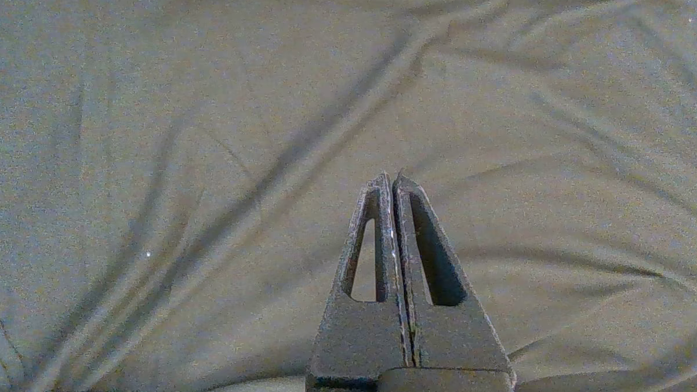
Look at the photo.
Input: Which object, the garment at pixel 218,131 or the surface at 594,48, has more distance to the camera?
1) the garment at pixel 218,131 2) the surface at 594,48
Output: 2
